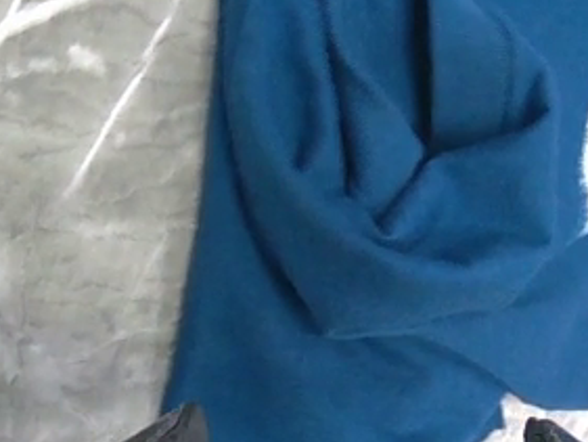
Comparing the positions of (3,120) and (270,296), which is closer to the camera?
(3,120)

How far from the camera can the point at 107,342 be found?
0.207 metres

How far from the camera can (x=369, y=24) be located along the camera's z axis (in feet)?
0.726

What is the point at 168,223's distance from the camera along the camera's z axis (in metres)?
0.212

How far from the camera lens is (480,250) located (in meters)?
0.213

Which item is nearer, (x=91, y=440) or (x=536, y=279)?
(x=91, y=440)

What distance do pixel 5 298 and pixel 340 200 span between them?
80mm

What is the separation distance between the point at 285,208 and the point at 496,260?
0.192 ft

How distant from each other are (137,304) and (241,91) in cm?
5.9

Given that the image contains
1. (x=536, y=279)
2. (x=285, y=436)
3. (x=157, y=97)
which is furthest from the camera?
(x=536, y=279)

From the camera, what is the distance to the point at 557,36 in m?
0.267

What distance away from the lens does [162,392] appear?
21.9cm

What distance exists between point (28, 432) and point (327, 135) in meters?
0.101

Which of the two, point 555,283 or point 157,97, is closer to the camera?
point 157,97

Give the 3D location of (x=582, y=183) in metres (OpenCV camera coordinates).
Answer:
(0.102, -0.014, 0.285)

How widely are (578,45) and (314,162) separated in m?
0.122

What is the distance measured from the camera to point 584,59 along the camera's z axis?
0.909 feet

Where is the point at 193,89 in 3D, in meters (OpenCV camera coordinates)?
(-0.024, -0.031, 0.210)

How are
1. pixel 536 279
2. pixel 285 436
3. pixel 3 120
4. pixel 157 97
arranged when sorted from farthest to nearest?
1. pixel 536 279
2. pixel 285 436
3. pixel 157 97
4. pixel 3 120

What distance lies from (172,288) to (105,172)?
0.035 meters

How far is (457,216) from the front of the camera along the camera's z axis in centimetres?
21.9

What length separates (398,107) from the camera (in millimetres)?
226

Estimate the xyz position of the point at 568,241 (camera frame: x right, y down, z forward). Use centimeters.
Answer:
(9.8, 0.7, 28.4)
